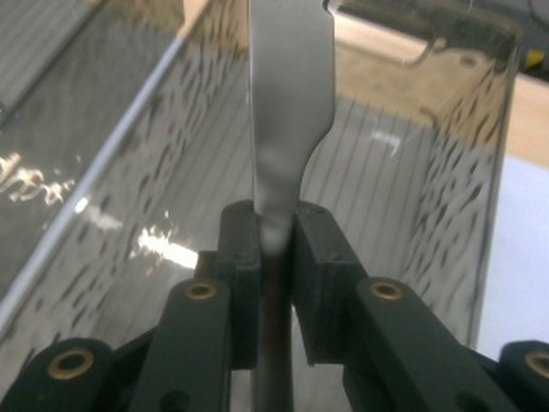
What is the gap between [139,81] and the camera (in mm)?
239

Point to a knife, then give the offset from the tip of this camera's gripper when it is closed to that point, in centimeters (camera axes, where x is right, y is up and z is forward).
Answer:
[285, 129], offset (0.5, 2.8, -1.7)

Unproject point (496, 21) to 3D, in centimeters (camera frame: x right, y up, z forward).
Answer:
(11.4, 9.5, 20.3)

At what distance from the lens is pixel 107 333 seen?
188mm

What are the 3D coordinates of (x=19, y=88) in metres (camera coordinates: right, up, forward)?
(-0.170, 0.079, 0.233)

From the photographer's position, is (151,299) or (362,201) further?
(362,201)

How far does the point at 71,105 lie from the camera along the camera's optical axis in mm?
180

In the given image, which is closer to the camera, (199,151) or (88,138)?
(88,138)

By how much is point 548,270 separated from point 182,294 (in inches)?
9.78

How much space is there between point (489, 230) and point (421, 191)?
90mm

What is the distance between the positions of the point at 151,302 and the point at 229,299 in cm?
14.7

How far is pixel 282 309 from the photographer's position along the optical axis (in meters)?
0.091

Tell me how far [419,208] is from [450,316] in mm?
92

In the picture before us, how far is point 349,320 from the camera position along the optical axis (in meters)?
0.077

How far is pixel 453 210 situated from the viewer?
19.3cm

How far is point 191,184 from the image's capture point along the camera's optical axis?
0.226 meters

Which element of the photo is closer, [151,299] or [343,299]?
[343,299]

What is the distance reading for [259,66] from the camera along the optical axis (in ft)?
0.301
